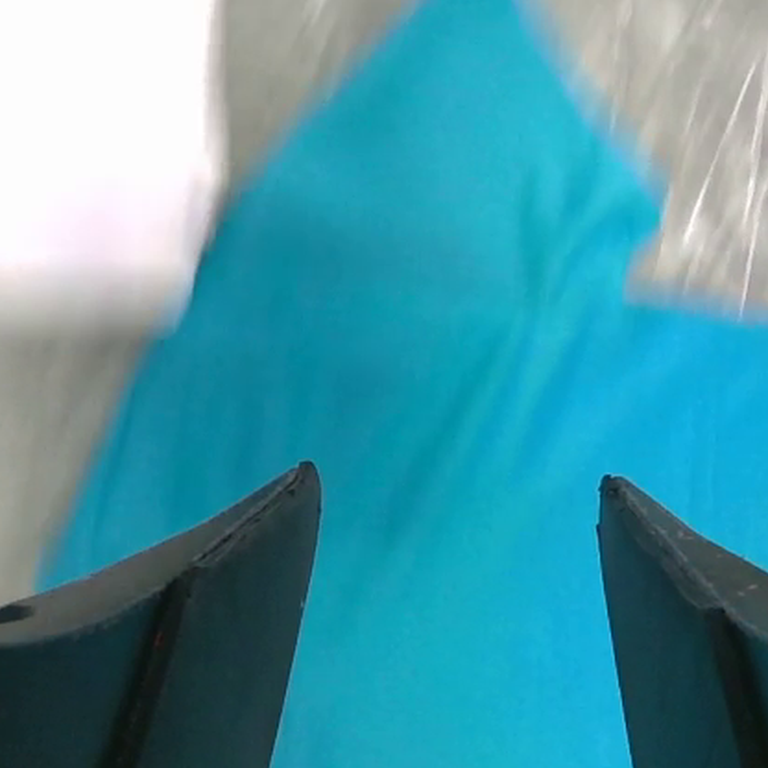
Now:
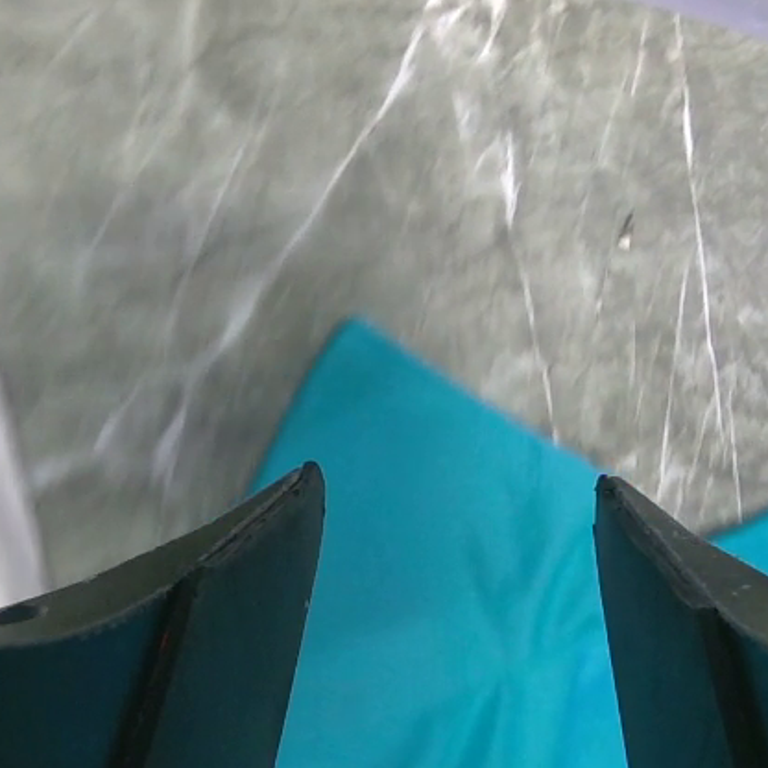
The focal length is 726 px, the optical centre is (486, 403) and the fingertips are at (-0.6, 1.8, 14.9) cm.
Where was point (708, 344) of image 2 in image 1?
[753, 145]
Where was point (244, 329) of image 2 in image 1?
out of view
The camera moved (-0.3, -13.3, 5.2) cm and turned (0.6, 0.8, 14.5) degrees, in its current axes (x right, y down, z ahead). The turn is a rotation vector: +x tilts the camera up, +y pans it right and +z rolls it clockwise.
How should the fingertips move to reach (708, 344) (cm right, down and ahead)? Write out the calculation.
Same point in image 1: (753, 145)
Lens distortion: small
Without the rotation = (753, 145) rotated by (-0.6, -0.8, -14.5) degrees = (669, 98)
Disparity in y = 98 - 344 = -246 px
Pixels from centre = 98 - 403 = -305 px
Depth = (focal length · move down - pixels from centre · move ahead) / disparity = (726 · (-13.3) - (-305) · 5.2) / (-246) = (-9655.8 - (-1586)) / (-246) = -8069.8 / (-246) = 32.8 cm
Right of the camera = (x - centre x) · depth / focal length = (708 - 486) · 32.8 / 726 = 10.0 cm
Down from the camera = (y - centre y) · depth / focal length = (344 - 403) · 32.8 / 726 = -2.7 cm
From the fingertips = (right, down, depth) - fingertips = (10.0, -2.7, 32.8) - (-0.6, 1.8, 14.9) = (10.6, -4.5, 17.9) cm
Is that point where the fingertips would close? no
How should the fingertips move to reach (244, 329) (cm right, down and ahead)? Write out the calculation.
Same point in image 1: out of view, so can't triangulate
Depth by eye ≈ 21.0 cm
Right of the camera = (x - centre x) · depth / focal length = (244 - 486) · 21.0 / 726 = -7.0 cm
Down from the camera = (y - centre y) · depth / focal length = (329 - 403) · 21.0 / 726 = -2.1 cm
From the fingertips = (right, down, depth) - fingertips = (-7.0, -2.1, 21.0) - (-0.6, 1.8, 14.9) = (-6.4, -3.9, 6.1) cm
Is that point where the fingertips would close? no
